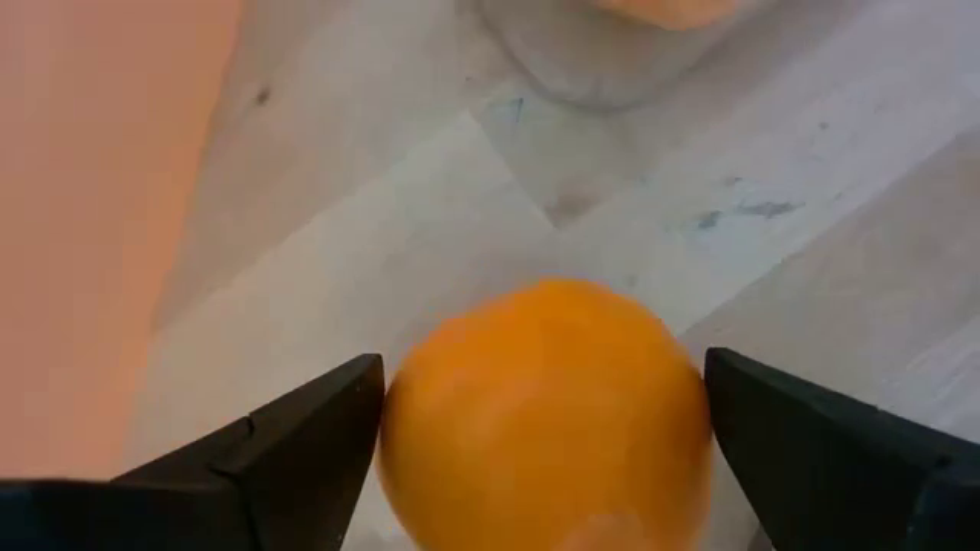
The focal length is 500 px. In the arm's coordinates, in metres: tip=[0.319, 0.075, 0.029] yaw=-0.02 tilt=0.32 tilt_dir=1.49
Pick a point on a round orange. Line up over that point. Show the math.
Round orange: pixel (545, 414)
Spot straight below the gripper: (540, 367)
Offset right in the picture ≈ -0.001 m
Offset up in the picture ≈ -0.003 m
Picture right, in the arm's axes = (cos(yaw), sin(yaw)) = (cos(-0.02), sin(-0.02)) = (1.000, -0.020)
Picture up, in the arm's axes = (-sin(yaw), cos(yaw)) = (0.020, 1.000)
Move = offset right * picture right + offset up * picture up = -0.001 * (1.000, -0.020) + (-0.003) * (0.020, 1.000) = (-0.001, -0.003) m
Goal = tip + move = (0.319, 0.075) + (-0.001, -0.003) = (0.318, 0.072) m
Length of the move = sqrt((-0.001)^2 + (-0.003)^2) = 0.003 m
Lined up to begin with (within 0.02 m)? 0.003 < 0.02, so yes
